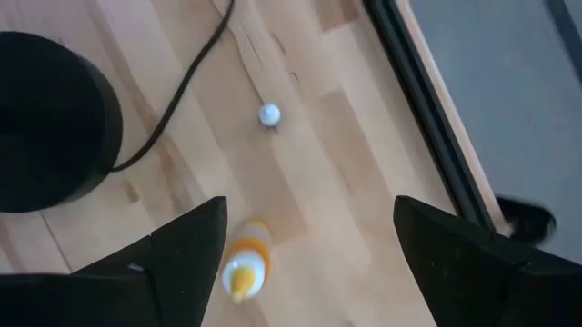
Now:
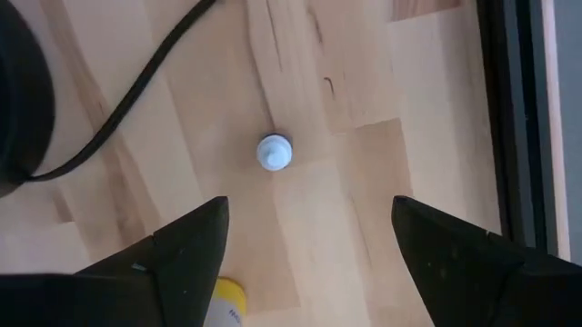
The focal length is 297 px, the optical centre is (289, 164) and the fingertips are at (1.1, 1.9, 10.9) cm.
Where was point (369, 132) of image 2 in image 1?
[326, 99]
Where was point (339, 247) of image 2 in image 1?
[326, 182]
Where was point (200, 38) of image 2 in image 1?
[210, 64]
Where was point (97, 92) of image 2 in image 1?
[150, 110]
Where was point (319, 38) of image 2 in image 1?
[283, 51]
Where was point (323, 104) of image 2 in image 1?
[293, 87]
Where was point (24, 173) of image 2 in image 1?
[107, 167]
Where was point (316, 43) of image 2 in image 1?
[281, 54]
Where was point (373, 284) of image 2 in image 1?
[357, 207]
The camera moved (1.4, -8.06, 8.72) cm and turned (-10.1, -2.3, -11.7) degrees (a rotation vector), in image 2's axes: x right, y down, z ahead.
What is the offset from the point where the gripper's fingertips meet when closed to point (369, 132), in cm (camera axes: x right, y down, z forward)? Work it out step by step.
In image 1: (326, 99)
Lens distortion: small
Corrected for the turn = (326, 99) rotated by (10.1, 2.3, 11.7) degrees = (359, 52)
Disparity in y = 52 - 132 = -80 px
Pixels from centre = 52 - 164 = -112 px
Depth = (focal length * move down - pixels from centre * move ahead) / disparity = (297 * (-8.06) - (-112) * 8.72) / (-80) = (-2393.82 - (-976.64)) / (-80) = -1417.18 / (-80) = 17.7 cm
Right of the camera = (x - centre x) * depth / focal length = (369 - 289) * 17.7 / 297 = 4.8 cm
Down from the camera = (y - centre y) * depth / focal length = (132 - 164) * 17.7 / 297 = -1.9 cm
From the fingertips = (right, down, depth) - fingertips = (4.8, -1.9, 17.7) - (1.1, 1.9, 10.9) = (3.7, -3.8, 6.8) cm
Between the fingers? no
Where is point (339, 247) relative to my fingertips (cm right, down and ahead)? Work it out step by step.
In image 1: (326, 182)
Lens distortion: small
Corrected for the turn = (326, 182) rotated by (10.1, 2.3, 11.7) degrees = (339, 138)
Disparity in y = 138 - 247 = -109 px
Pixels from centre = 138 - 164 = -26 px
Depth = (focal length * move down - pixels from centre * move ahead) / disparity = (297 * (-8.06) - (-26) * 8.72) / (-109) = (-2393.82 - (-226.72)) / (-109) = -2167.1 / (-109) = 19.9 cm
Right of the camera = (x - centre x) * depth / focal length = (339 - 289) * 19.9 / 297 = 3.4 cm
Down from the camera = (y - centre y) * depth / focal length = (247 - 164) * 19.9 / 297 = 5.6 cm
From the fingertips = (right, down, depth) - fingertips = (3.4, 5.6, 19.9) - (1.1, 1.9, 10.9) = (2.3, 3.7, 9.0) cm
Between the fingers? no
